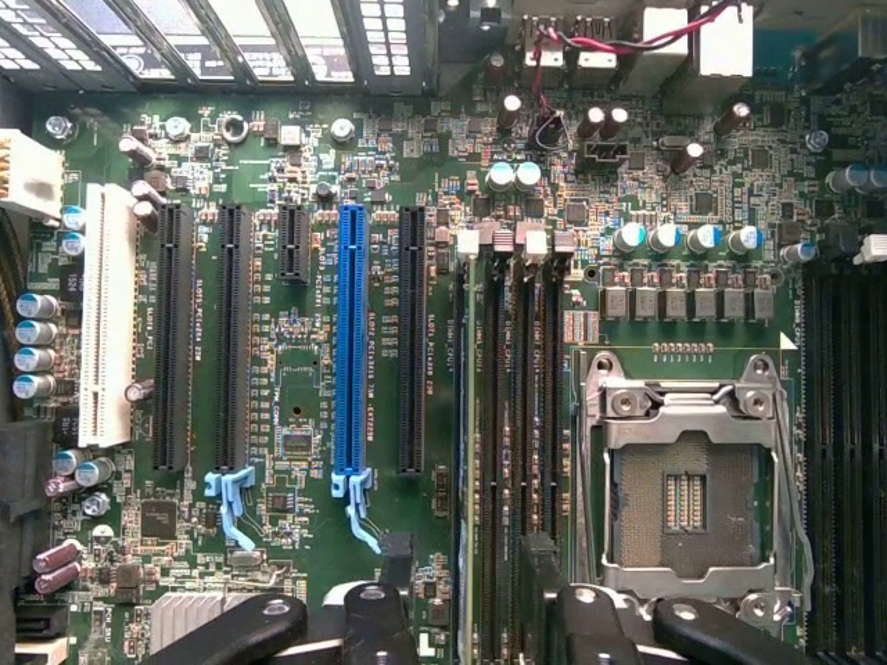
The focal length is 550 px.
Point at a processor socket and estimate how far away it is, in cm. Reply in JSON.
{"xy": [686, 485], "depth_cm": 19.0}
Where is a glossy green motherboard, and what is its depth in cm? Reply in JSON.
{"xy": [306, 553], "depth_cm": 18.9}
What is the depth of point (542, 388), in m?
0.191
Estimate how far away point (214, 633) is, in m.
0.080
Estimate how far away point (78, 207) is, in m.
0.191
